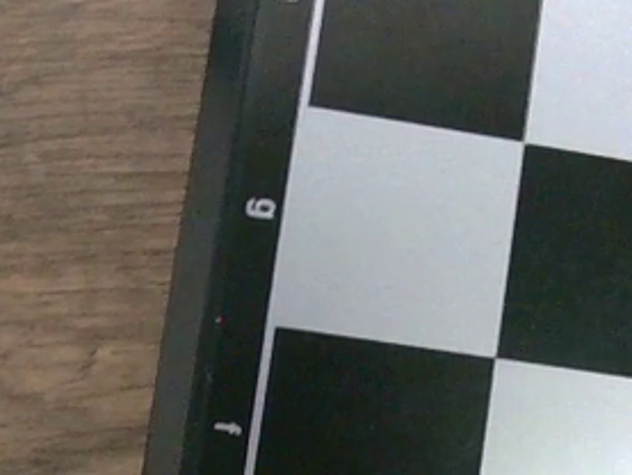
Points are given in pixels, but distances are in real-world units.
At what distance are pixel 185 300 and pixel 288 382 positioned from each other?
0.061ft

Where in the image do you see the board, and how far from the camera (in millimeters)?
(617, 266), 128 millimeters

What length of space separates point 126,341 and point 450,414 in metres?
0.053

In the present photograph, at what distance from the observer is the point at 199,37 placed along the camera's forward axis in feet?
0.495

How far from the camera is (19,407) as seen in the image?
14.0cm

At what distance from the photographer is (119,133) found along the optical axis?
0.485 feet

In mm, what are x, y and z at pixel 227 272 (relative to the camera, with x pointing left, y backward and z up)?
(12, -127, -5)

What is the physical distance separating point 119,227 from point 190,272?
0.022 m

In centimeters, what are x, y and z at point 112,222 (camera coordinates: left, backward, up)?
(3.2, -14.5, 0.2)

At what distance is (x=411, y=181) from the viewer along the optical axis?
0.130 meters

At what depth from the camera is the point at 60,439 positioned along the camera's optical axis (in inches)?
5.47

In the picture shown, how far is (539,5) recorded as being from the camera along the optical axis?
13.5 cm

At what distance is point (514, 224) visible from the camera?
0.424 ft

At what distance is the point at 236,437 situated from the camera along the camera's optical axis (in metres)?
0.123
